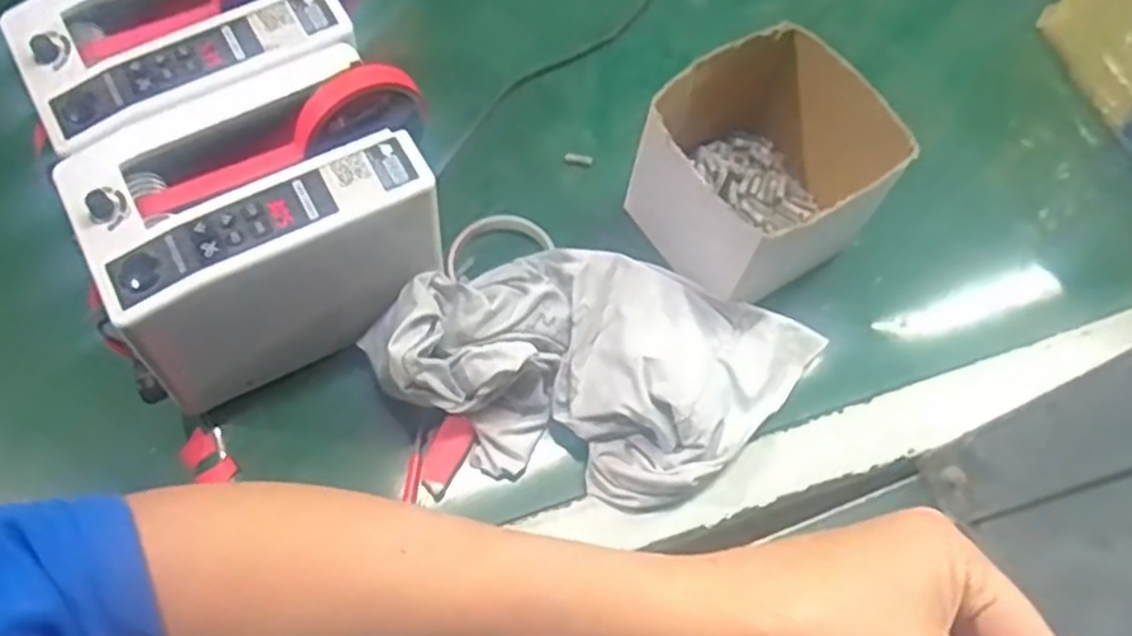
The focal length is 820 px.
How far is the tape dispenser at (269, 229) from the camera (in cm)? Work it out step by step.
Opposite edges: (97, 307), (433, 174)
Physical span: about 24.7 cm
Span in the image = sqrt((433 - 97)^2 + (307 - 174)^2) = 361 px
Distance from the camera = focal length * physical span / span in the image = 820 * 24.7 / 361 = 56.1 cm
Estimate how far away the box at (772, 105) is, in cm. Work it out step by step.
Opposite edges: (666, 266), (859, 72)
Physical span: about 19.7 cm
Span in the image = sqrt((859 - 666)^2 + (266 - 72)^2) = 274 px
Distance from the camera = focal length * physical span / span in the image = 820 * 19.7 / 274 = 59.0 cm
